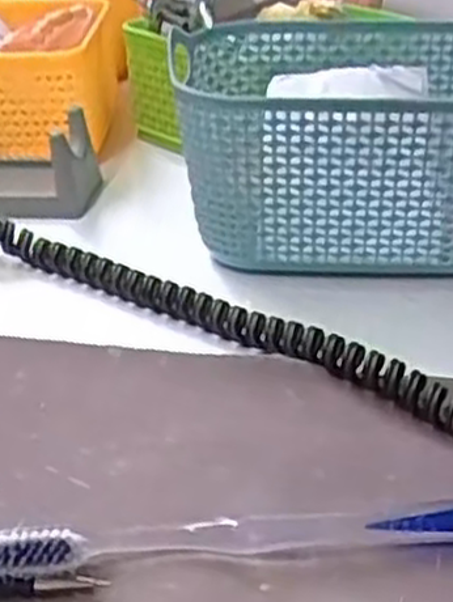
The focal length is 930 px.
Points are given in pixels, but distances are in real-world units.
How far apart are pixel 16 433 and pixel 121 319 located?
0.095m

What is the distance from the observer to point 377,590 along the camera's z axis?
25.8 cm

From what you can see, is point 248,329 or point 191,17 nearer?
point 248,329

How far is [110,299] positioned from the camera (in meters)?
0.416

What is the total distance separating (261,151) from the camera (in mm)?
393

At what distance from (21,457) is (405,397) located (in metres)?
0.135

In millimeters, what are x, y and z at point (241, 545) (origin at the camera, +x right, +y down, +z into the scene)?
(4, 72, 269)

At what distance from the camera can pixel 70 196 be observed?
19.15 inches

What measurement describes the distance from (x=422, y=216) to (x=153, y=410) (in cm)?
14.7

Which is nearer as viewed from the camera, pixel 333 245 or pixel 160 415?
pixel 160 415

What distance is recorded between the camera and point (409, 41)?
477 mm

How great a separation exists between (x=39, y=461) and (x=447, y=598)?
0.469 feet

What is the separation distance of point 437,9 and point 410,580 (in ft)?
3.264

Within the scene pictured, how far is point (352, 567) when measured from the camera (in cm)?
26.8

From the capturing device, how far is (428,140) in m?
0.382

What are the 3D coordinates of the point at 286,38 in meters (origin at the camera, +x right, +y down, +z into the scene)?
(0.030, -0.127, 0.479)

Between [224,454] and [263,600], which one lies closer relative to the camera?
[263,600]

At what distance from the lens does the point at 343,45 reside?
48.0cm

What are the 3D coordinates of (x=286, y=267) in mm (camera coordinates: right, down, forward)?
(27, -15, 425)

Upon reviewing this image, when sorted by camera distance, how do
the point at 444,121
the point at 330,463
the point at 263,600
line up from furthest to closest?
1. the point at 444,121
2. the point at 330,463
3. the point at 263,600

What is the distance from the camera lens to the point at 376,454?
31.3 centimetres

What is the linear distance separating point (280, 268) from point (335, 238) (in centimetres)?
3.0

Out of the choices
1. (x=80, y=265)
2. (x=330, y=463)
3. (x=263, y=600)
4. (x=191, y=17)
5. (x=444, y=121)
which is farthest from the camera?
(x=191, y=17)
